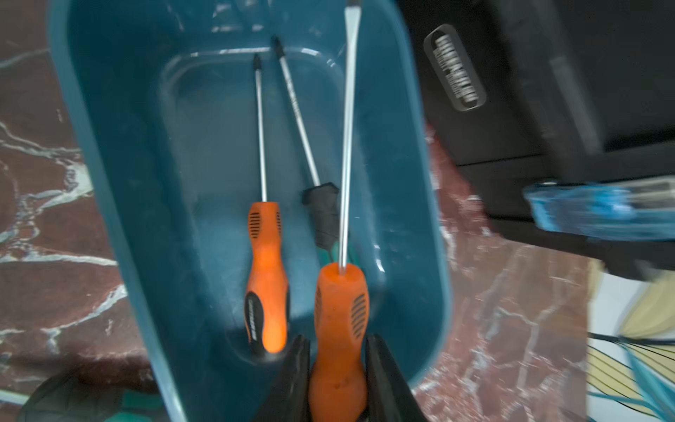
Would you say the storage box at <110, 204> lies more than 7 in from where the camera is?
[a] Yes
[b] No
[b] No
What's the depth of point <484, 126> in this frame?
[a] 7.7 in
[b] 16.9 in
[a] 7.7 in
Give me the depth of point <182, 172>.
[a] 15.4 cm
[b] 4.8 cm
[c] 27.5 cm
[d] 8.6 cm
[a] 15.4 cm
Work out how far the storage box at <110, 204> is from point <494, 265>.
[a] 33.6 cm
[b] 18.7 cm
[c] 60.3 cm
[a] 33.6 cm
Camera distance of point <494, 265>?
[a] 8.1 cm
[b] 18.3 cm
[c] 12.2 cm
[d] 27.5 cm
[d] 27.5 cm
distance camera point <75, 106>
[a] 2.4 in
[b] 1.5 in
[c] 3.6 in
[c] 3.6 in
